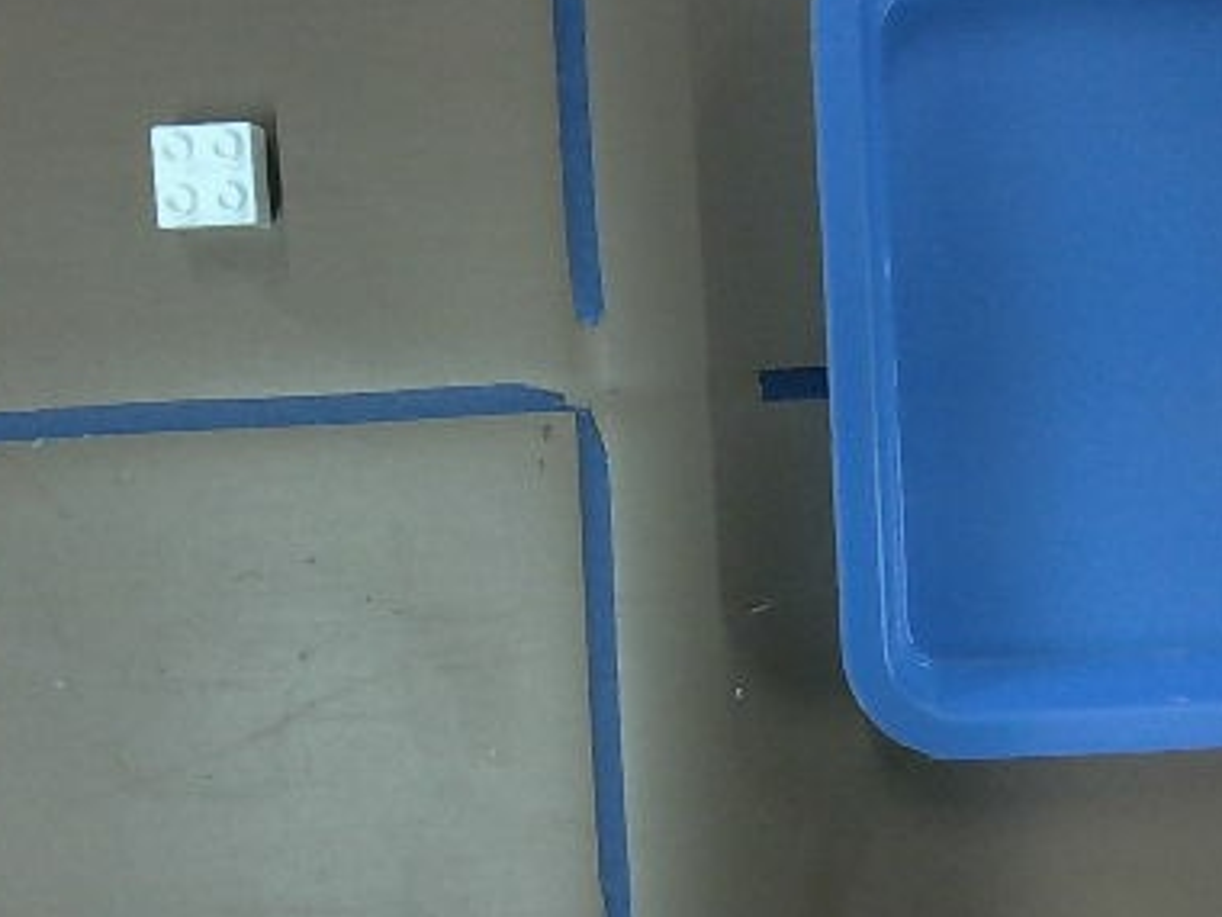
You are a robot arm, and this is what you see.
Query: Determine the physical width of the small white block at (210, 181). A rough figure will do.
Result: Approximately 34 mm
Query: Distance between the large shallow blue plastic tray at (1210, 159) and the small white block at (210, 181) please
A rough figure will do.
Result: Approximately 316 mm
